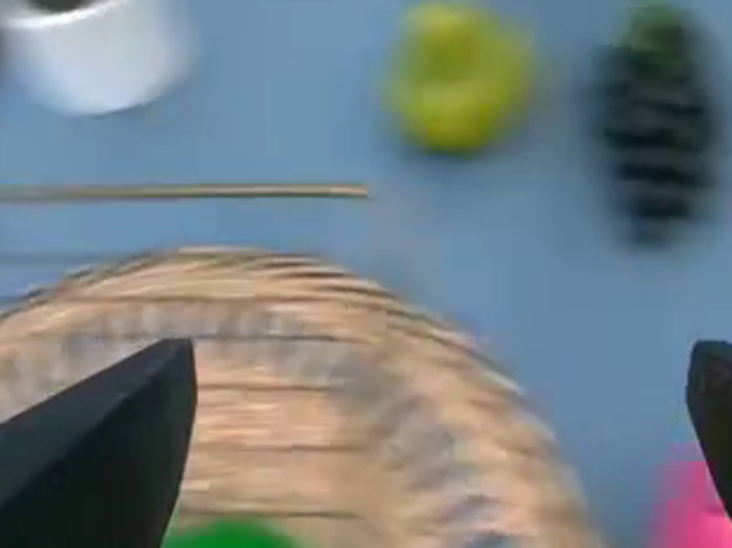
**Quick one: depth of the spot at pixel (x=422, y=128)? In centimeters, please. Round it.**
The depth is 40 cm.

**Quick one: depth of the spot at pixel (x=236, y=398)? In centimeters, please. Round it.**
The depth is 36 cm.

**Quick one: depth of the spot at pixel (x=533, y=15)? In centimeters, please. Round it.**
The depth is 48 cm.

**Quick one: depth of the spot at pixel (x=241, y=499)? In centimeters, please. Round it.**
The depth is 34 cm.

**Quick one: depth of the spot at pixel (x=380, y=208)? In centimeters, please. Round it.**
The depth is 41 cm.

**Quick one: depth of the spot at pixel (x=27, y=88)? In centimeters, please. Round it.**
The depth is 49 cm.

